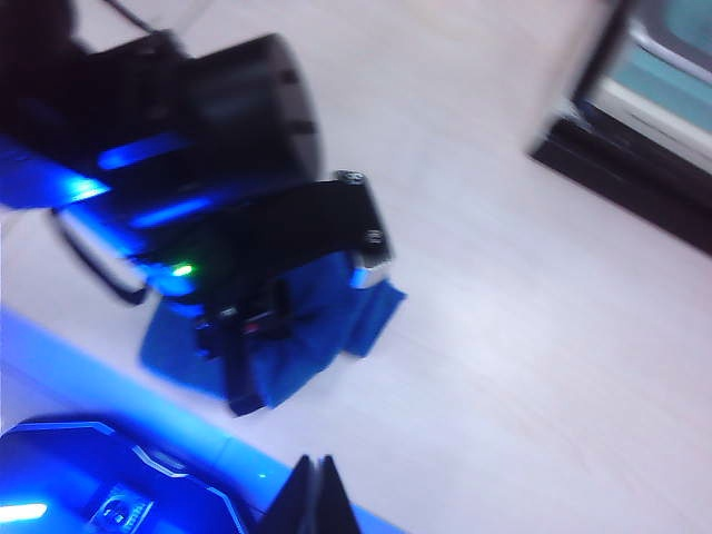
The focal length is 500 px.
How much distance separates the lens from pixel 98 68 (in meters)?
0.179

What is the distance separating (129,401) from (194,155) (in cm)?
97.5

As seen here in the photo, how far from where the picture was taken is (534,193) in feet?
1.465

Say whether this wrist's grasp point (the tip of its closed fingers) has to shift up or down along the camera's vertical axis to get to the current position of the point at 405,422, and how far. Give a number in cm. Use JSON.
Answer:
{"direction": "down", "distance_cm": 7.9}

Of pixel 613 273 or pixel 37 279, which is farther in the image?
pixel 613 273

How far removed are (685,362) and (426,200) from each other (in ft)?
0.820

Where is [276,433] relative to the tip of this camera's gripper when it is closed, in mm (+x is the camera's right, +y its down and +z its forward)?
(-52, 83, 266)

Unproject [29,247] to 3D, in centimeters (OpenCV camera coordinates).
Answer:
(-24.8, -1.3, 37.8)

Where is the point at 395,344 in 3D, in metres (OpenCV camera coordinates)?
(0.026, 0.061, 0.392)

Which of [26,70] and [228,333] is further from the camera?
[228,333]

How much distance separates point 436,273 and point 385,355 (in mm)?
80

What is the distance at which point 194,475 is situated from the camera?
992 mm

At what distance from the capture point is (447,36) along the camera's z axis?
0.485 metres

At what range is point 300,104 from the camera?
0.205 m

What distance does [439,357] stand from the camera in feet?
1.289

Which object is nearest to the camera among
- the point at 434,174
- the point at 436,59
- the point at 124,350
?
the point at 124,350

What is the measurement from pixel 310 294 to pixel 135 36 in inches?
11.34

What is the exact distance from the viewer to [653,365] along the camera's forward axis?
0.412 meters

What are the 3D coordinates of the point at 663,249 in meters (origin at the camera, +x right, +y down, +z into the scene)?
(0.264, -0.014, 0.445)

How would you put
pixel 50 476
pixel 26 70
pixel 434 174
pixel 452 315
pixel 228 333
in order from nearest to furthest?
pixel 26 70 < pixel 228 333 < pixel 452 315 < pixel 434 174 < pixel 50 476

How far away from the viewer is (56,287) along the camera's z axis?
0.373 metres

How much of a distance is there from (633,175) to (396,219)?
20.4 centimetres

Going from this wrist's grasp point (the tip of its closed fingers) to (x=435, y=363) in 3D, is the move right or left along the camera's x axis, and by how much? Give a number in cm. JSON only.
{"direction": "right", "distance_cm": 6.6}

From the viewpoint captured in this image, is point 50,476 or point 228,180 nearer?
point 228,180

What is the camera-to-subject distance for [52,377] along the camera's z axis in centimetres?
100.3

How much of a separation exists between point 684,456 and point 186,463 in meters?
0.888

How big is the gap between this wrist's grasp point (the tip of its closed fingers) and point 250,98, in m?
0.127
